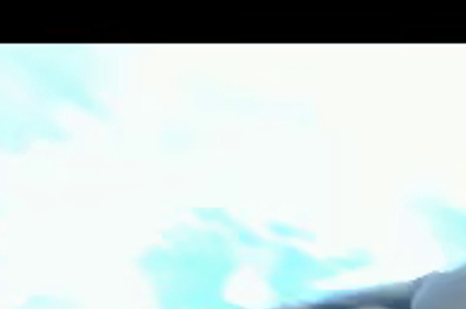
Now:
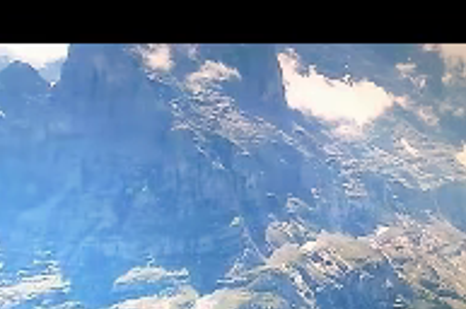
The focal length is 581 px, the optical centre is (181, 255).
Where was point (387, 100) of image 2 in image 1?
out of view
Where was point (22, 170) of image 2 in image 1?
out of view
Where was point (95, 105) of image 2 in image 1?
out of view
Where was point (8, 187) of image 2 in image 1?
out of view
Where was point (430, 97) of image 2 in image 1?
out of view
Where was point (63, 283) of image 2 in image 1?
out of view
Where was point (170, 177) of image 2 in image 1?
out of view
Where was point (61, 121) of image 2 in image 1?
out of view
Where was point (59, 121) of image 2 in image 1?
out of view
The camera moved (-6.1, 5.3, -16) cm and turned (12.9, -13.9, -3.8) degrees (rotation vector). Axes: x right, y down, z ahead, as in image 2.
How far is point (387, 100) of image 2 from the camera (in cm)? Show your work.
Same point in image 1: out of view, so can't triangulate
Estimated depth ≈ 65.4 cm
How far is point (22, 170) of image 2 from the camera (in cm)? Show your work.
Same point in image 1: out of view, so can't triangulate
Estimated depth ≈ 54.2 cm
